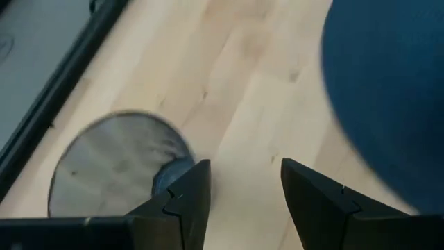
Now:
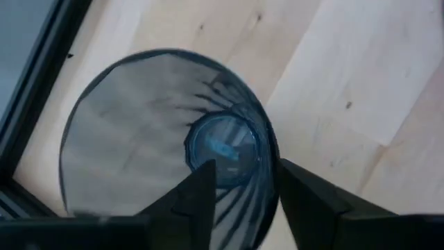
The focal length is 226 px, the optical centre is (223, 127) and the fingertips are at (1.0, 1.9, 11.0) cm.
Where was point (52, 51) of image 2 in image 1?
[36, 125]
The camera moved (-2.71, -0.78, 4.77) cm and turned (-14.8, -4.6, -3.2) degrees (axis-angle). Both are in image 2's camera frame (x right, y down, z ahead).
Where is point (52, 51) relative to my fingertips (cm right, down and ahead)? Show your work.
Same point in image 1: (36, 125)
Lens distortion: small
Corrected for the turn = (36, 125) rotated by (14.8, 4.6, 3.2) degrees = (60, 57)
Parallax in x = 60 - 52 = 8 px, too small to triangulate
Depth by eye: about 22.6 cm
Right of the camera: about -17.4 cm
Down from the camera: about -7.7 cm
Offset = (right, down, depth) - fingertips = (-17.4, -7.7, 22.6) - (1.0, 1.9, 11.0) = (-18.4, -9.6, 11.6) cm
Is that point where the fingertips would close? no
